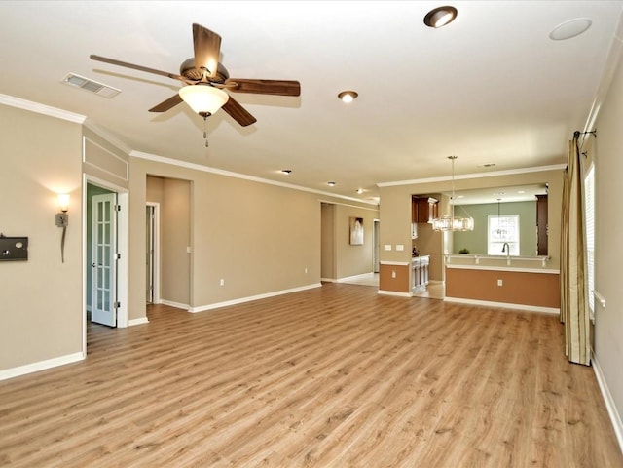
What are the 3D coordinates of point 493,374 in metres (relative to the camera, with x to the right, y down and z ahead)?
(1.86, 1.44, 3.50)

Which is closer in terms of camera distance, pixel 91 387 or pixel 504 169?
pixel 91 387

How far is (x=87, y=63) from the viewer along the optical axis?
2699 millimetres

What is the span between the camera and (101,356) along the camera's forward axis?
4.03 m

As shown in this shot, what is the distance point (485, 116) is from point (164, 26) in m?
3.28

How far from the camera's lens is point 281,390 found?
3.15 m

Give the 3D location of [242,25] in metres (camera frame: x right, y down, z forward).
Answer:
(-0.44, -1.33, 2.17)

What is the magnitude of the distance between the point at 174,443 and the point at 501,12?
3.46 m

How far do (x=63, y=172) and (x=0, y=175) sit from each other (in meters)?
0.55

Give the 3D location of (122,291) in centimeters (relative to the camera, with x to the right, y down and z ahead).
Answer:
(-294, 89, 530)

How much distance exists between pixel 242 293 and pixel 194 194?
234 centimetres

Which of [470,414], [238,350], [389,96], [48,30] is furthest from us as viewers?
[238,350]

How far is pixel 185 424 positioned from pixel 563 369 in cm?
378

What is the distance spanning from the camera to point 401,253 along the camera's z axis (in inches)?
319

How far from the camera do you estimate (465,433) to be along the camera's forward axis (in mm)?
2469

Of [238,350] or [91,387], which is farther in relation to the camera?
[238,350]

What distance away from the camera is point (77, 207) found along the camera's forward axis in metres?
3.93

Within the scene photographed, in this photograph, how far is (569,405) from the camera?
2.88 metres

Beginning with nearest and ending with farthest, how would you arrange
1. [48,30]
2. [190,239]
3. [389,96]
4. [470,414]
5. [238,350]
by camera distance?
[48,30], [470,414], [389,96], [238,350], [190,239]

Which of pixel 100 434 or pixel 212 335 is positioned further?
pixel 212 335

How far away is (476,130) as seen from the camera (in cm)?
425

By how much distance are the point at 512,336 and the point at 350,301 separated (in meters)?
3.28

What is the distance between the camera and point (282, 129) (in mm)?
4246
